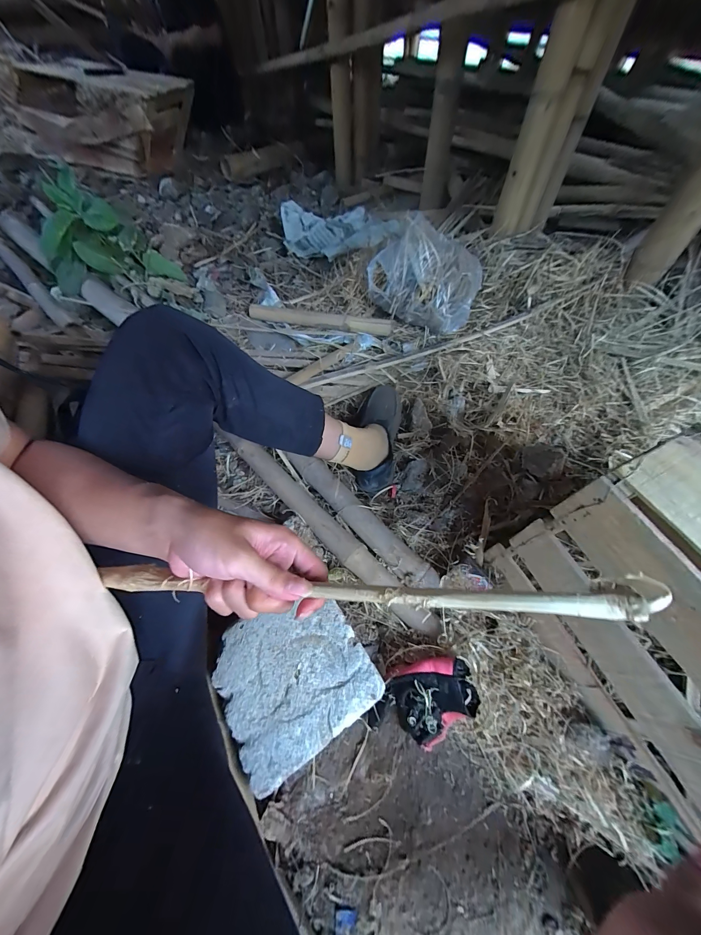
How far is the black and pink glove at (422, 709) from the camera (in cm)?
45.1
